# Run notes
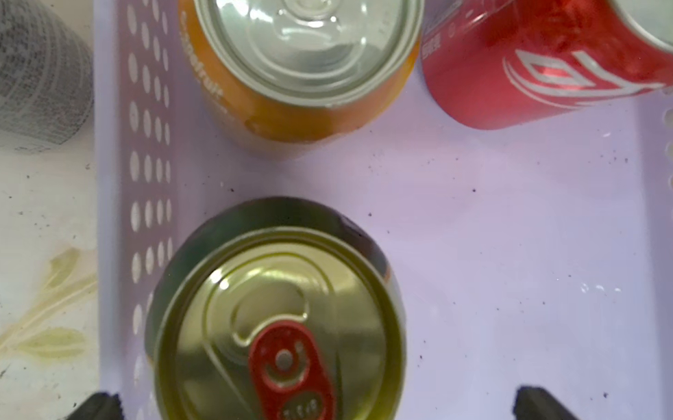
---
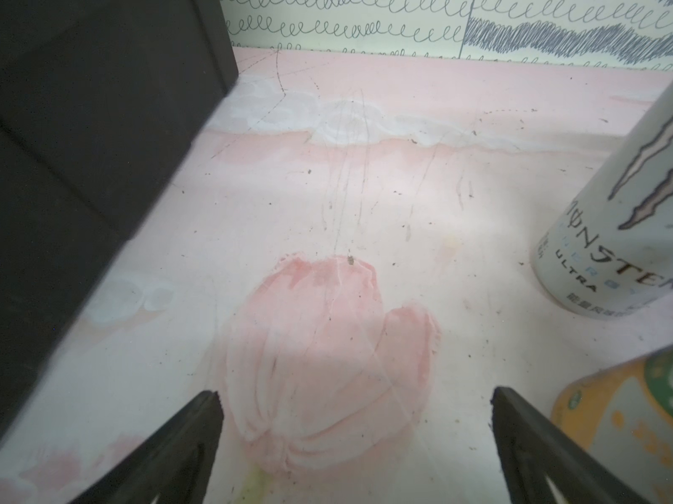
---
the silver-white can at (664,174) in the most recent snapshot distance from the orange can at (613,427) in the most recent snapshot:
8.4 centimetres
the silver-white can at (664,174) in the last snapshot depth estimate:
9.1 centimetres
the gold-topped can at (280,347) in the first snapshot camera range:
10.4 centimetres
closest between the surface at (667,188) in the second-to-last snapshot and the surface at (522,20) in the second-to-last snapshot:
The surface at (522,20) in the second-to-last snapshot
